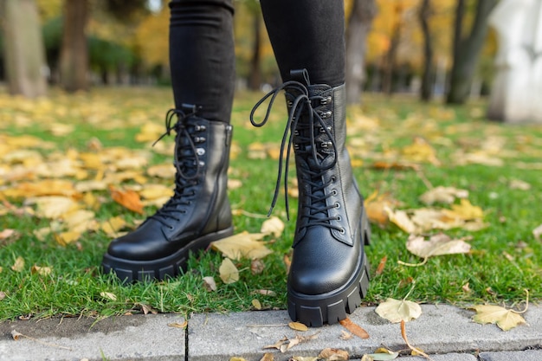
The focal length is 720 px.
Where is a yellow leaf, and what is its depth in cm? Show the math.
Position in the image: (242, 246)
Endpoints: (211, 246), (272, 252)
Apparent size = √((272 - 211)² + (252 - 246)²) = 61 px
Physical size ≈ 8.2 cm
Distance from the camera = focal length · physical size / apparent size = 720 · 8.2 / 61 = 96.8 cm
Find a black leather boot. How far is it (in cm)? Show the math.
Position in the image: (324, 207)
Endpoints: (303, 70), (332, 323)
Apparent size = √((332 - 303)² + (323 - 70)²) = 255 px
Physical size ≈ 30.2 cm
Distance from the camera = focal length · physical size / apparent size = 720 · 30.2 / 255 = 85.3 cm
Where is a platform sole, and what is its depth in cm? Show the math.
Position in the image: (158, 264)
Endpoints: (105, 273), (231, 235)
Apparent size = √((231 - 105)² + (273 - 235)²) = 132 px
Physical size ≈ 16.5 cm
Distance from the camera = focal length · physical size / apparent size = 720 · 16.5 / 132 = 90.0 cm
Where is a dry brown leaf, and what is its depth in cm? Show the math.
Position in the image: (436, 246)
Endpoints: (406, 245), (469, 246)
Apparent size = √((469 - 406)² + (246 - 245)²) = 63 px
Physical size ≈ 8.6 cm
Distance from the camera = focal length · physical size / apparent size = 720 · 8.6 / 63 = 98.3 cm
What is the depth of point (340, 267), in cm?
82.6
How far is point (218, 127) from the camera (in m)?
0.962
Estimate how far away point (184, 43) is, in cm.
94.1
